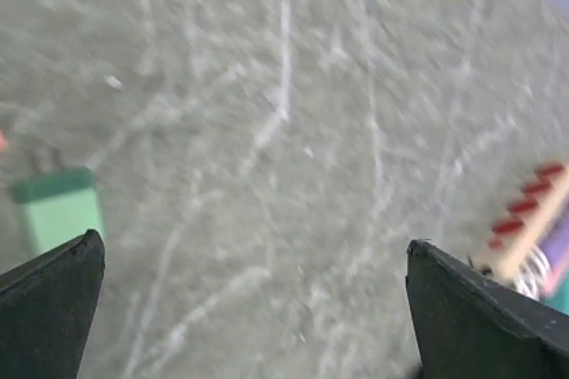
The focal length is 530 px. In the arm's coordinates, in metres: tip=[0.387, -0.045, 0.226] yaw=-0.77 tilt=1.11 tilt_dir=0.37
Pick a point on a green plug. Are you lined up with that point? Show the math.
Green plug: pixel (58, 202)
Where the gripper would land if lowered vertically: (38, 235)
Error right in the image ≈ 0.003 m
Error up in the image ≈ 0.018 m
Image right, in the arm's axes = (cos(yaw), sin(yaw)) = (cos(-0.77), sin(-0.77)) = (0.718, -0.696)
Image up, in the arm's axes = (-sin(yaw), cos(yaw)) = (0.696, 0.718)
Move = error right * image right + error up * image up = 0.003 * (0.718, -0.696) + 0.018 * (0.696, 0.718) = (0.015, 0.011) m
New position = tip + move = (0.387, -0.045) + (0.015, 0.011) = (0.402, -0.034) m
Distance to move = sqrt(0.015^2 + 0.011^2) = 0.019 m
Lined up (within 0.02 m)? 0.019 < 0.02, so yes
